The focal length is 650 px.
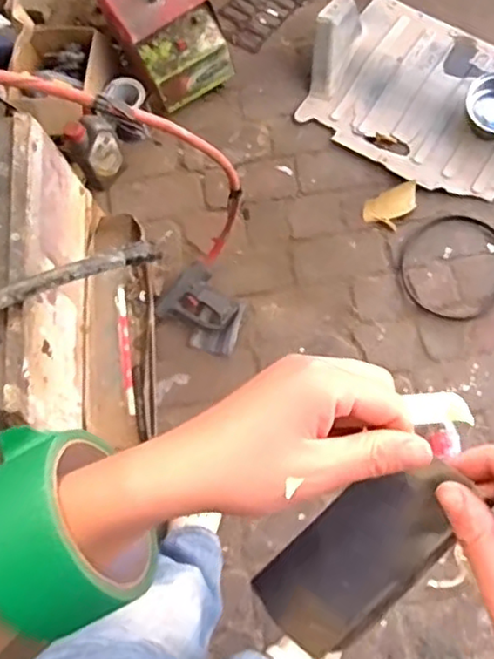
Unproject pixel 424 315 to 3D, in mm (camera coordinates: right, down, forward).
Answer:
(410, -35, 1485)

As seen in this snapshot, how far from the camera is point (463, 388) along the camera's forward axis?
1.43 meters

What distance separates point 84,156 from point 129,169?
0.17 m

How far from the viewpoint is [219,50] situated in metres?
1.57

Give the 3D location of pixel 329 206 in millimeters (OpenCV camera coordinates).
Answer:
(204, -303, 1573)

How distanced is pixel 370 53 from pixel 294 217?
50.5 centimetres

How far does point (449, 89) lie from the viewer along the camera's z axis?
63.06 inches

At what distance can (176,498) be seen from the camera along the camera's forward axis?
299 mm

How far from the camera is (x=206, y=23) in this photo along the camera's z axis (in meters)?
1.52

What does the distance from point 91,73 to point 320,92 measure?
1.877 feet

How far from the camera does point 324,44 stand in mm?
1571

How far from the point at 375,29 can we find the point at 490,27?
31.4cm

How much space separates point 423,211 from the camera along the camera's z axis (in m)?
1.54

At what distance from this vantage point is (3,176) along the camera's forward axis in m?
0.83

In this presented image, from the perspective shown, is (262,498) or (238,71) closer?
(262,498)

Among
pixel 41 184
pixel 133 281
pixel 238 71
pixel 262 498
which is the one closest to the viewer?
pixel 262 498

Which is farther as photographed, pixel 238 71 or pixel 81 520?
pixel 238 71

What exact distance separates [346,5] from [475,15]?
40.0cm

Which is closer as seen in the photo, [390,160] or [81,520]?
[81,520]

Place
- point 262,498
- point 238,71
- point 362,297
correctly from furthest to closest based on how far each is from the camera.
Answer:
point 238,71, point 362,297, point 262,498

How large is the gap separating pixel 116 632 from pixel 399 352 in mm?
968

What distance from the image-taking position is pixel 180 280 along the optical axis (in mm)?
1513

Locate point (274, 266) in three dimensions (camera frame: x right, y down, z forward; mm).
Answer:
(68, -153, 1550)
